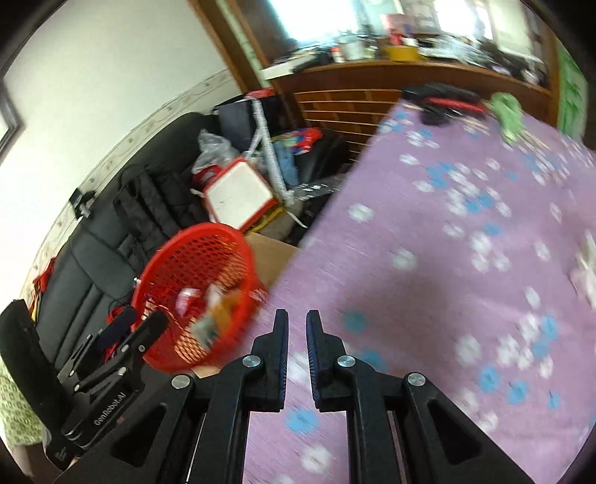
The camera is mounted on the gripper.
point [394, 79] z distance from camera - 53.5 centimeters.
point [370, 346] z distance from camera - 18.0 centimeters.
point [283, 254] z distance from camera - 46.3 centimeters.
